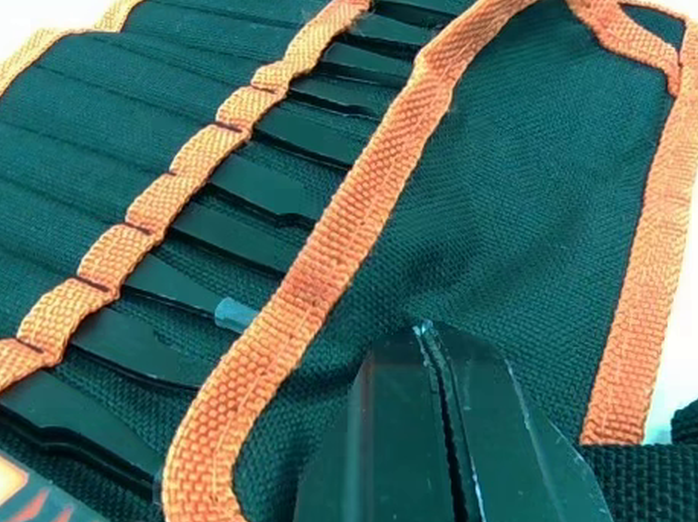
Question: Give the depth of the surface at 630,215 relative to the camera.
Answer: 11.7 centimeters.

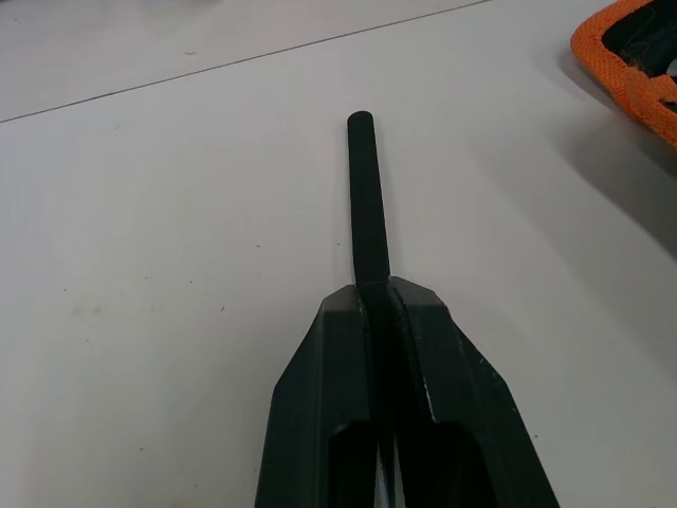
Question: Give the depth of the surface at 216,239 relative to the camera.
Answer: 12.5 centimeters.

